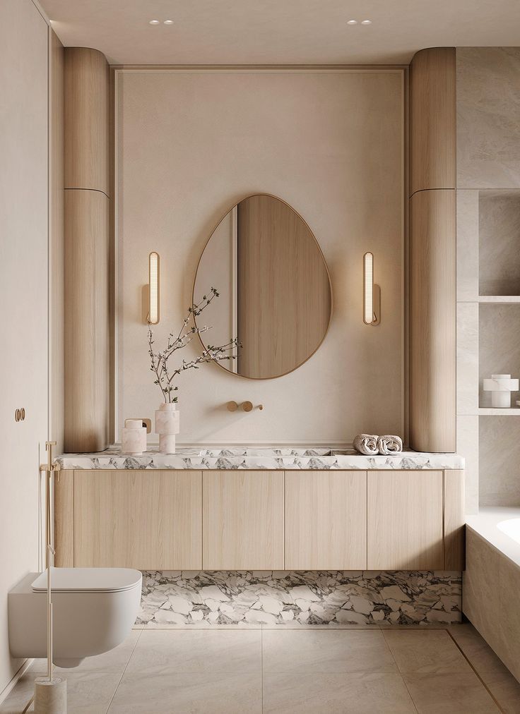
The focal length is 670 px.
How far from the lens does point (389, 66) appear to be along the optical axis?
3.34 meters

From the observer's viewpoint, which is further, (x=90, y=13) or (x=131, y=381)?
(x=131, y=381)

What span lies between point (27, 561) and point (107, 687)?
0.57 metres

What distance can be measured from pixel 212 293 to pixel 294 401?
683 millimetres

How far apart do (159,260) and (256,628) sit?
181 centimetres

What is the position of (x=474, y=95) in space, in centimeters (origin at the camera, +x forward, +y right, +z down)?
(317, 101, -124)

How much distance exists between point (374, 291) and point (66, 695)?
2208 mm

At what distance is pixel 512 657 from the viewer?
2441 millimetres

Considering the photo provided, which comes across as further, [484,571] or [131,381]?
[131,381]

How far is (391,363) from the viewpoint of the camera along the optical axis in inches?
133

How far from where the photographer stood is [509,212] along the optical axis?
11.2 feet

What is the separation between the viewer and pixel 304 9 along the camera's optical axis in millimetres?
2805

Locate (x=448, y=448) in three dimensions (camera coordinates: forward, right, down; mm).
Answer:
(3154, 885, 430)

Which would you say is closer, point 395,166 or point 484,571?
point 484,571

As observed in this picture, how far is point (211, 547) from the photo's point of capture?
9.86 ft

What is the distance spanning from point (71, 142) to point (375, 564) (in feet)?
7.88

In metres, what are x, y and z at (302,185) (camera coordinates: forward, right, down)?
(3.36, 0.21, -0.86)

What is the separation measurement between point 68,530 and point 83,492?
178 millimetres

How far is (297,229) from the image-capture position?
3336 millimetres

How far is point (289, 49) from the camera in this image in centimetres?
318

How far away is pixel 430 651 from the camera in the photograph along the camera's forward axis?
2.80 meters
